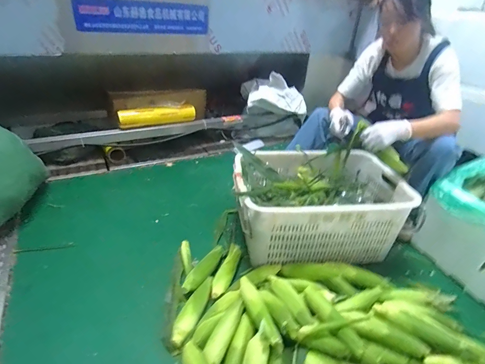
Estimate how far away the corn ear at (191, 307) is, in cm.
91.3
